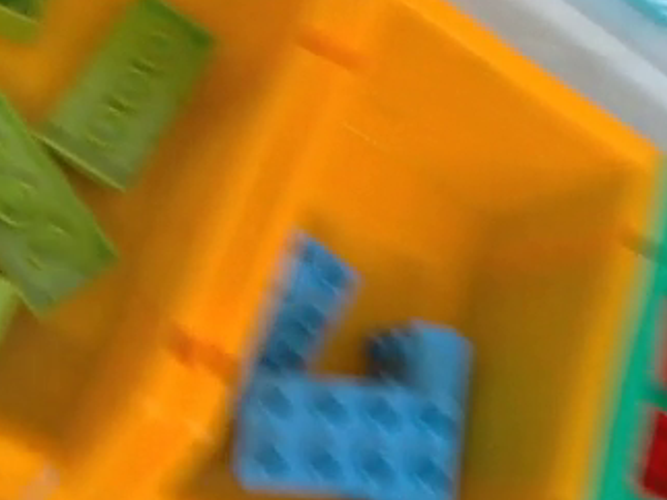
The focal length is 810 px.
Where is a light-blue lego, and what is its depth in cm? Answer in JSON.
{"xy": [321, 279], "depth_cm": 26.7}
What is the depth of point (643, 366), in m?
0.246
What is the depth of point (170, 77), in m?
0.266
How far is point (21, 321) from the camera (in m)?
0.248
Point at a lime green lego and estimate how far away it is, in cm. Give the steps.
Position in the image: (110, 120)
Opposite edges: (90, 62), (170, 120)
Size in the image = √((170 − 90)² + (120 − 62)²) = 99 px
Real size ≈ 3.1 cm
Depth = focal length × real size ÷ size in the image = 810 × 3.1 ÷ 99 = 25.4 cm
